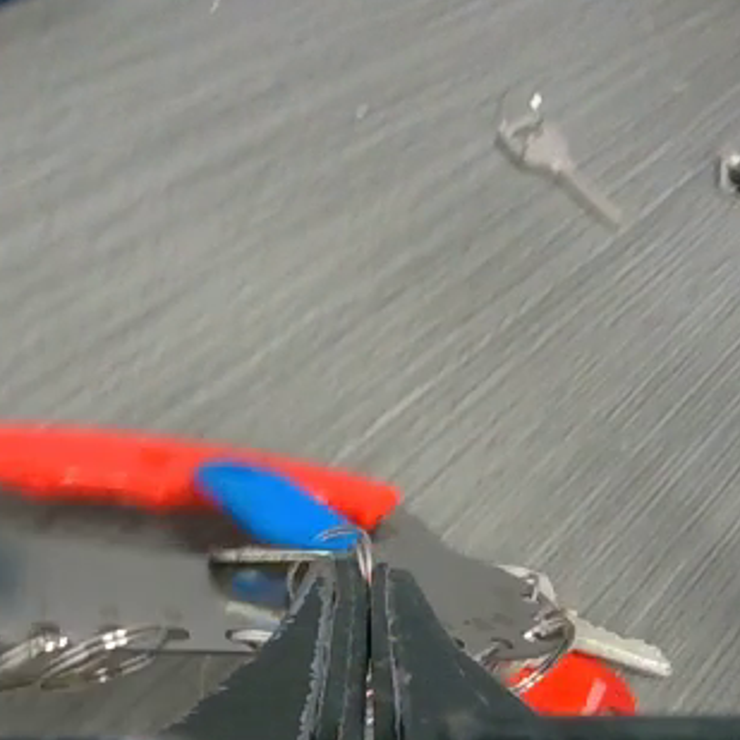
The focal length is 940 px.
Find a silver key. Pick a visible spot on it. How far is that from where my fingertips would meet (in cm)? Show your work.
Where the fingertips would meet: pixel (366, 587), depth ≈ 14.9 cm
Silver key: pixel (532, 142), depth ≈ 32.3 cm
Forward = object depth − fingertip depth = 32.3 − 14.9 = 17.4 cm
Right of the fingertips ≈ 5.3 cm
Down from the fingertips ≈ -13.2 cm
Total distance = √(forward² + right² + down²) = √(17.4² + 5.3² + (-13.2)²) = 22.5 cm
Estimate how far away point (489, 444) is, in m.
0.25
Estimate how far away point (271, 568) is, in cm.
17.7
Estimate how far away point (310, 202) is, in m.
0.28
